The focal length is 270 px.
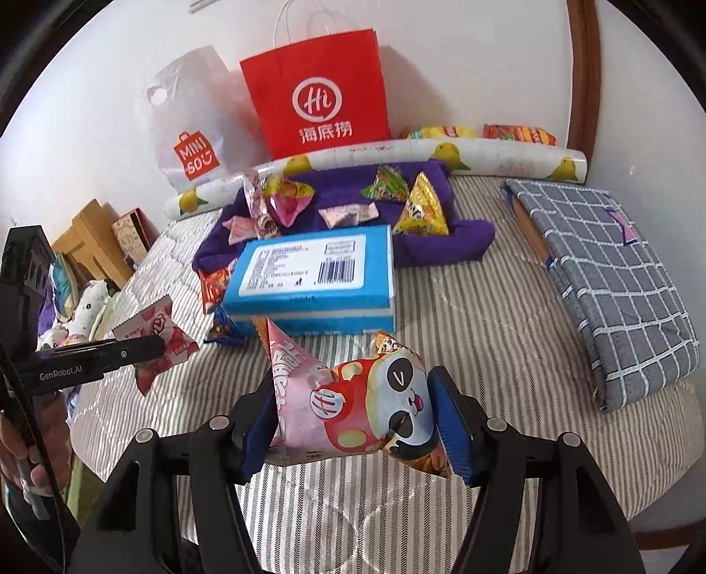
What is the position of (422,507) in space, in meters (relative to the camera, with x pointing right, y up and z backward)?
(0.046, -0.150, -0.150)

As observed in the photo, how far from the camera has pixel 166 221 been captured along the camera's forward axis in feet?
2.255

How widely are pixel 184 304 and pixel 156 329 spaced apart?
0.525ft

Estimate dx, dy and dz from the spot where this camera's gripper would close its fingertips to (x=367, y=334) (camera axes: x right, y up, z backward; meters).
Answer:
(0.007, 0.005, -0.121)

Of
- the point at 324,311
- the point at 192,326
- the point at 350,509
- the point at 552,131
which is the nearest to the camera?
the point at 350,509

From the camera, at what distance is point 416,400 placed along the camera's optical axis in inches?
3.76

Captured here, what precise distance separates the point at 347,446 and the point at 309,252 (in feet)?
0.623

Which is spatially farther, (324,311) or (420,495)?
(324,311)

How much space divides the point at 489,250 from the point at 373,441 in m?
0.282

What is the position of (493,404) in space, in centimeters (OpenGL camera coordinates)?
(10.9, -8.4, -18.9)

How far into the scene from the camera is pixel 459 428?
0.076 metres

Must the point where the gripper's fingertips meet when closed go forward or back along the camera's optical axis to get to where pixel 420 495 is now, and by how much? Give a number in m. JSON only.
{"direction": "forward", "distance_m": 0.028}

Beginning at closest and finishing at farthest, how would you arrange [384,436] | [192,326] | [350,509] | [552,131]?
1. [384,436]
2. [350,509]
3. [192,326]
4. [552,131]

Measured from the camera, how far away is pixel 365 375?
0.317 ft

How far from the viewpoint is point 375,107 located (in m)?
0.372

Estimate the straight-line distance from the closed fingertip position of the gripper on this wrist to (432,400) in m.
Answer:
0.040

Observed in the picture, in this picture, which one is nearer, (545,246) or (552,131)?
(545,246)

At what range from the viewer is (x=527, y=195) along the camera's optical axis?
0.296 m

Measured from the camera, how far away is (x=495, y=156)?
37.0 cm

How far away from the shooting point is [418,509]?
5.91 inches

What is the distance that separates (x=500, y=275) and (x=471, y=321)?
0.247ft

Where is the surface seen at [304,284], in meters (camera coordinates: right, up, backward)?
(-0.045, 0.013, -0.222)

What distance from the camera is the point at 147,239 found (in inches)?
27.39

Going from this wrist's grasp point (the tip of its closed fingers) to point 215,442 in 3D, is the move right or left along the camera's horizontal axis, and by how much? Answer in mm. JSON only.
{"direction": "left", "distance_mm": 44}

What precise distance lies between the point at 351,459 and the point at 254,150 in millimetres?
530

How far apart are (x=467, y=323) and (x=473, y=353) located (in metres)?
0.032

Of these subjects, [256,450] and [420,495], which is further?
[420,495]
